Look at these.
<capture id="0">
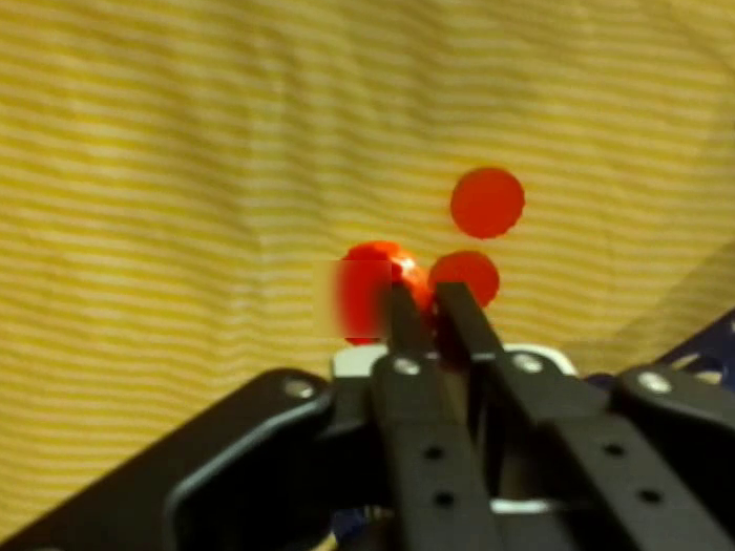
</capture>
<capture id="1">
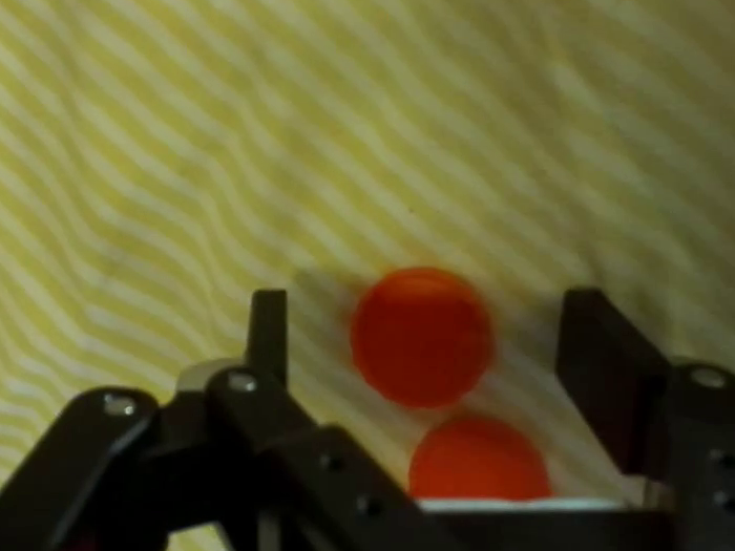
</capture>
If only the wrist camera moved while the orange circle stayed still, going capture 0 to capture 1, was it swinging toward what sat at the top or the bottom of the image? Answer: the top
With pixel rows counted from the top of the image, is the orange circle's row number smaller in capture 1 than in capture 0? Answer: no
